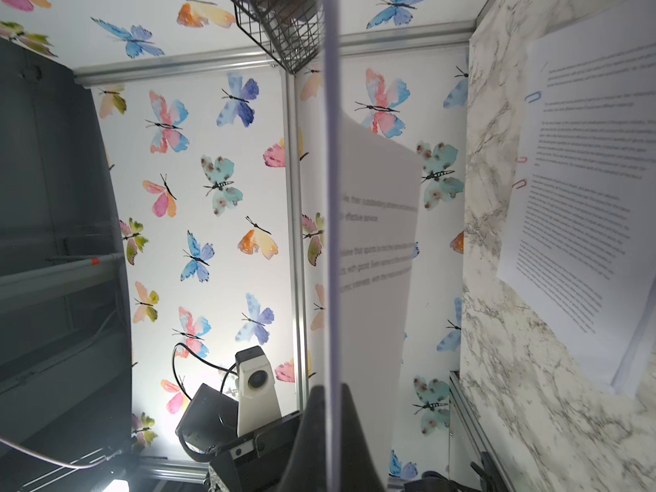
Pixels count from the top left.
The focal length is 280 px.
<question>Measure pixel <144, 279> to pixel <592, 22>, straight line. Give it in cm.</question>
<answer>Approximately 101.0 cm</answer>
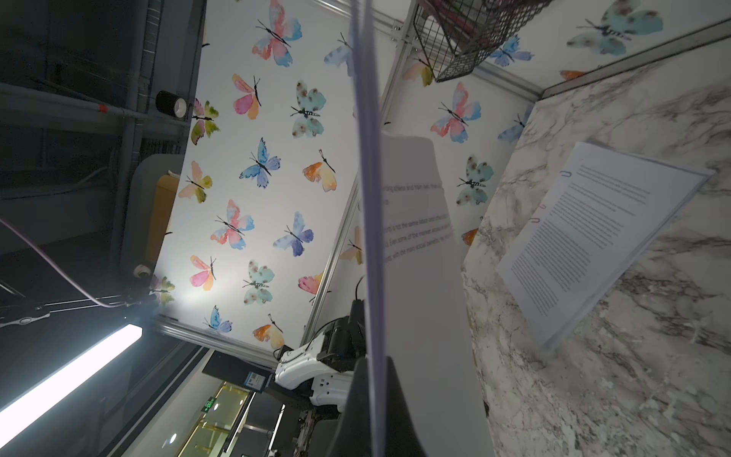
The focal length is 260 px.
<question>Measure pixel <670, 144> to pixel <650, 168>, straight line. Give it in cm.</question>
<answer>Approximately 3.3 cm</answer>
